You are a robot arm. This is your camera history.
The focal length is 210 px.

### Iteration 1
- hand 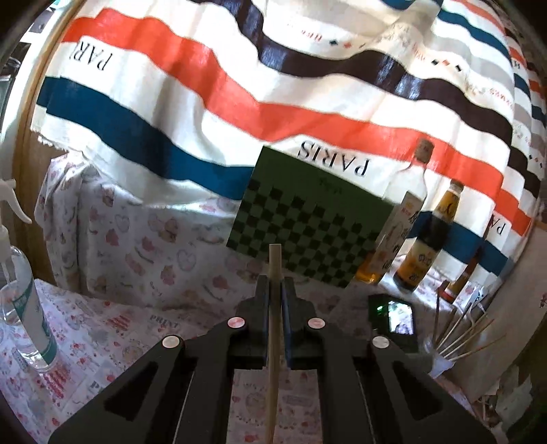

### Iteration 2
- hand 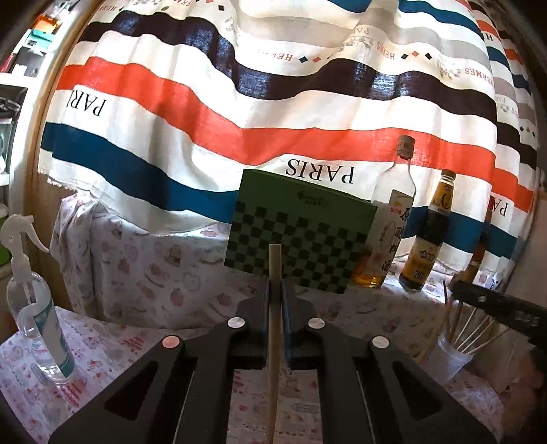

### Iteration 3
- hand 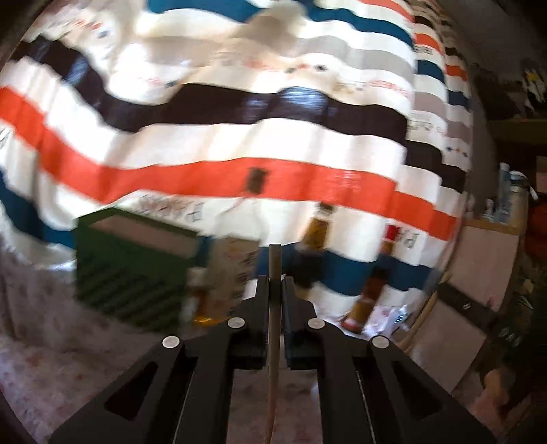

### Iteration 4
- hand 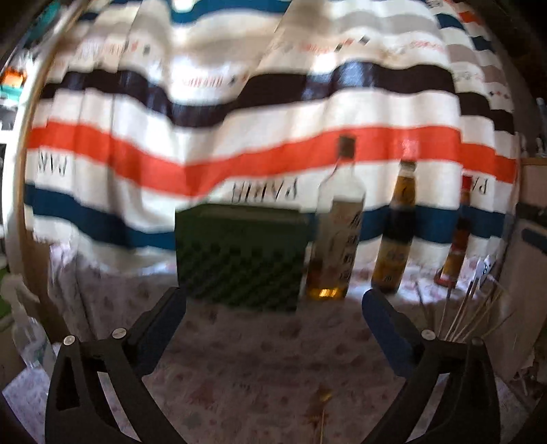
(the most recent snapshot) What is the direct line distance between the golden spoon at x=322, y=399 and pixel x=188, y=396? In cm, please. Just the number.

21

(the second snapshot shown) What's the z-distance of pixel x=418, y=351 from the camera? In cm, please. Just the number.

32

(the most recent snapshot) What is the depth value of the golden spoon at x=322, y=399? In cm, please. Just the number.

25

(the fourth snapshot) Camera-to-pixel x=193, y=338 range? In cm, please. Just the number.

31

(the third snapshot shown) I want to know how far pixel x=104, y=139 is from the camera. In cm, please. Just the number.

25

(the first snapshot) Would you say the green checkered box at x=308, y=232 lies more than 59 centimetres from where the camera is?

Nope

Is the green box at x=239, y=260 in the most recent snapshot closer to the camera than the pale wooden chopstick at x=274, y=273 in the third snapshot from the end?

Nope

